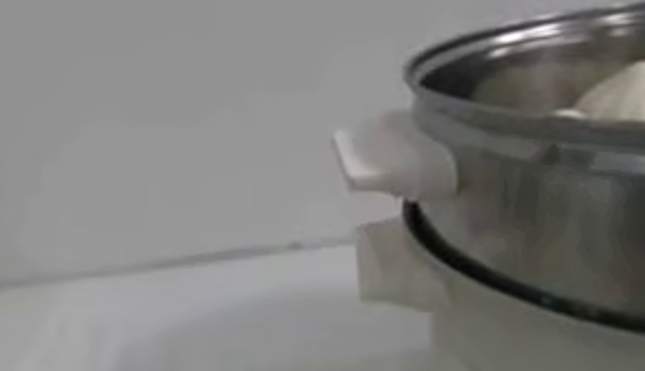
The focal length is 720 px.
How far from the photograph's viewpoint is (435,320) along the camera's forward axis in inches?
14.07

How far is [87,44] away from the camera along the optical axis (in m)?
0.63

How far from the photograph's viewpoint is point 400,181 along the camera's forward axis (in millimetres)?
308

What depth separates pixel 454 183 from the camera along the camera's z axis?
0.992 ft

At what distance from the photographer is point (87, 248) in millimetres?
686

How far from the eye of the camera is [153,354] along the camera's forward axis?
54.4cm

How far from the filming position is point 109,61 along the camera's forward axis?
0.64 m

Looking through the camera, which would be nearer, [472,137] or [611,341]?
[611,341]

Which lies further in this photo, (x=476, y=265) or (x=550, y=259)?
(x=476, y=265)

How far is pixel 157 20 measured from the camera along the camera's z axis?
63.5 cm

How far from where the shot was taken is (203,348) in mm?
550

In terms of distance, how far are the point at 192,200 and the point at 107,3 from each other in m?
0.20

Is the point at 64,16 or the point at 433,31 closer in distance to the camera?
the point at 64,16

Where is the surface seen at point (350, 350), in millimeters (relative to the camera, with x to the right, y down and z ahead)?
(20, 124, 533)

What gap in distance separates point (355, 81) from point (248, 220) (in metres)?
0.17

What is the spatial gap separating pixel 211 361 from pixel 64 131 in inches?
10.70

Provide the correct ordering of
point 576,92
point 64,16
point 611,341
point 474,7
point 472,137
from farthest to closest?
point 474,7
point 64,16
point 576,92
point 472,137
point 611,341

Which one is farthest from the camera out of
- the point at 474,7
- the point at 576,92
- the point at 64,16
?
the point at 474,7

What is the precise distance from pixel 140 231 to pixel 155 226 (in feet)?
0.05

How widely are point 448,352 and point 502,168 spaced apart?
4.72 inches

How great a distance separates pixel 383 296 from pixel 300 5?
0.37 meters

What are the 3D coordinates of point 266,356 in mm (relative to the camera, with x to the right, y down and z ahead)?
(-44, 130, 531)

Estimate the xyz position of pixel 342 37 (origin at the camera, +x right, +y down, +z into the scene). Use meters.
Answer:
(0.014, -0.130, 0.663)
